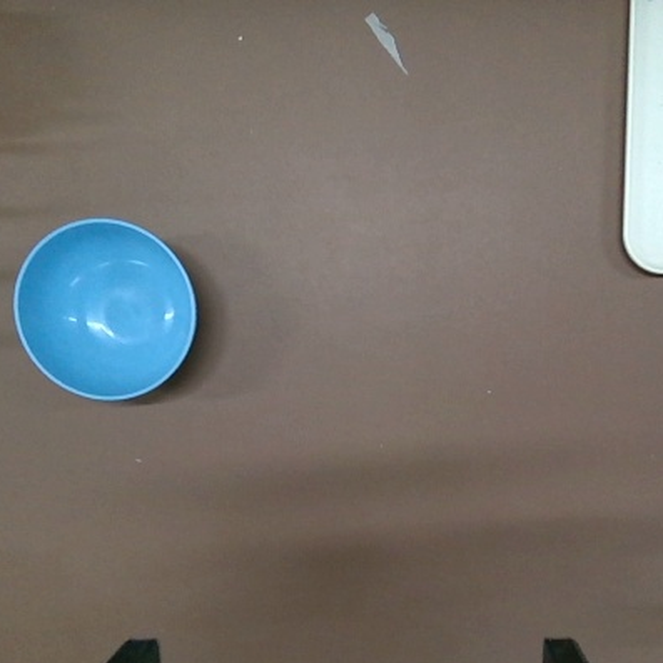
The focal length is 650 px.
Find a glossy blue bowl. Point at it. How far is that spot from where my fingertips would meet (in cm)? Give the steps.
Where the fingertips would meet: pixel (353, 652), depth: about 16.4 cm
Glossy blue bowl: pixel (106, 299), depth: about 51.6 cm
Ahead = object depth - fingertip depth = 51.6 - 16.4 = 35.2 cm
Right of the fingertips: about -22.0 cm
Down from the fingertips: about -14.9 cm
Distance = sqrt(ahead^2 + right^2 + down^2) = sqrt(35.2^2 + (-22.0)^2 + (-14.9)^2) = 44.1 cm
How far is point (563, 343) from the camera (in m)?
0.544
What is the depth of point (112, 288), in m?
0.514
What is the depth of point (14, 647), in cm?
56.1
